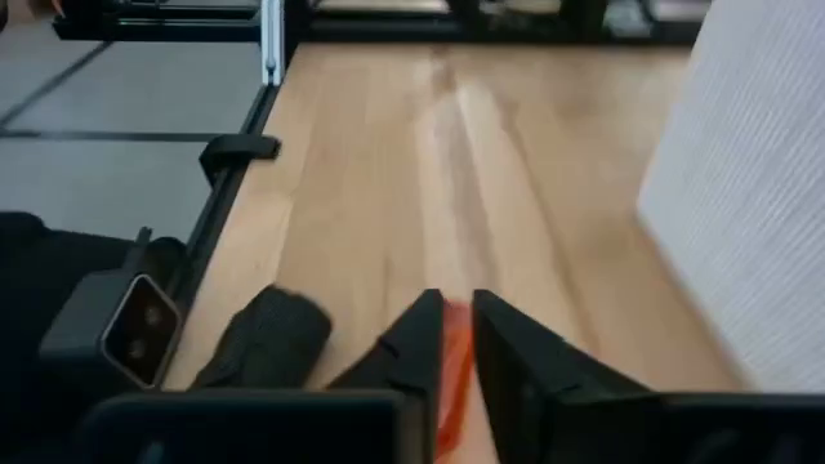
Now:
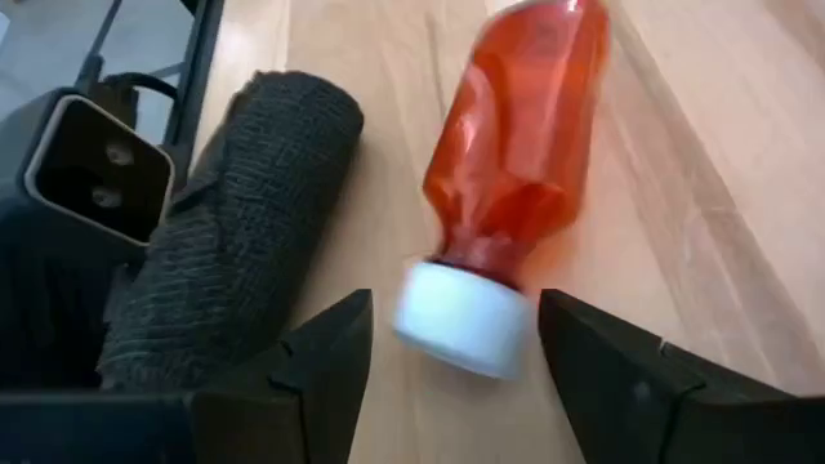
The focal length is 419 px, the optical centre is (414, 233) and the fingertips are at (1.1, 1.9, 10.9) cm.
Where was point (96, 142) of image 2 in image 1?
[142, 308]
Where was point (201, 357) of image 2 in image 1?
out of view
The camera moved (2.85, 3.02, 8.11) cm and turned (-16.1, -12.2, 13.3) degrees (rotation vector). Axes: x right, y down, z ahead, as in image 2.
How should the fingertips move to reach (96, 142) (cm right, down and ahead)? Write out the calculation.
Same point in image 1: (142, 308)
Lens distortion: small
Without the rotation = (142, 308) rotated by (16.1, 12.2, -13.3) degrees = (268, 232)
Parallax in x = 268 - 96 = 172 px
Pixels from centre = 268 - 414 = -146 px
Depth = (focal length * move right - pixels from centre * move ahead) / parallax = (419 * 2.85 - (-146) * 8.11) / 172 = (1194.15 - (-1184.06)) / 172 = 2378.21 / 172 = 13.8 cm
Right of the camera = (x - centre x) * depth / focal length = (96 - 414) * 13.8 / 419 = -10.5 cm
Down from the camera = (y - centre y) * depth / focal length = (142 - 233) * 13.8 / 419 = -3.0 cm
From the fingertips = (right, down, depth) - fingertips = (-10.5, -3.0, 13.8) - (1.1, 1.9, 10.9) = (-11.6, -4.9, 2.9) cm
Between the fingers? no
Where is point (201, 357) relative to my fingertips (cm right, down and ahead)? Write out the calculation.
Same point in image 1: out of view, so can't triangulate
Estimated depth ~ 10.3 cm
Right of the camera = (x - centre x) * depth / focal length = (201 - 414) * 10.3 / 419 = -5.2 cm
Down from the camera = (y - centre y) * depth / focal length = (357 - 233) * 10.3 / 419 = 3.0 cm
From the fingertips = (right, down, depth) - fingertips = (-5.2, 3.0, 10.3) - (1.1, 1.9, 10.9) = (-6.3, 1.1, -0.6) cm
Between the fingers? no
